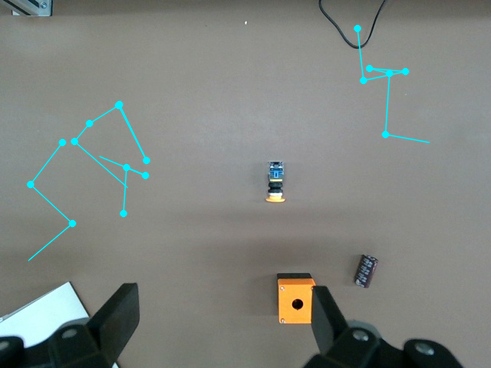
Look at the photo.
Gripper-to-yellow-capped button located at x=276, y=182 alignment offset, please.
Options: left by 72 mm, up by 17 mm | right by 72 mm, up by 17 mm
right by 72 mm, up by 17 mm
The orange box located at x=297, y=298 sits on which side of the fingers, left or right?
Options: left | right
right
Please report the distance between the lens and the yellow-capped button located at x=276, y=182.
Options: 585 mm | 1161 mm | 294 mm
585 mm
